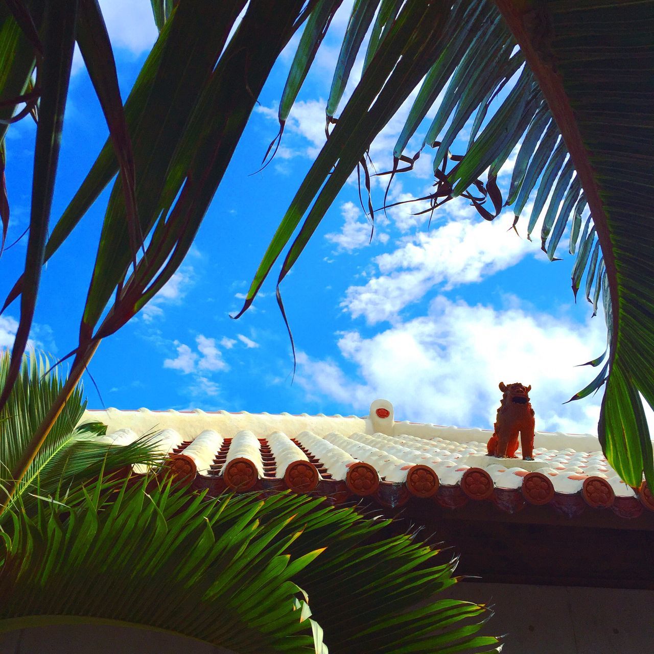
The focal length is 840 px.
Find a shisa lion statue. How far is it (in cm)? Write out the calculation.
Position in the image: (513, 423)
Edge pixels: (509, 458), (517, 383)
Apparent size = sqrt((517 - 509)^2 + (458 - 383)^2) = 75 px
Physical size ≈ 40.0 cm
Distance = focal length * physical size / apparent size = 840 * 40.0 / 75 = 448.0 cm
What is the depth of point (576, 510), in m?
2.969
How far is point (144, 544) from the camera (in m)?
2.316
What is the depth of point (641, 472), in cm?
251.6
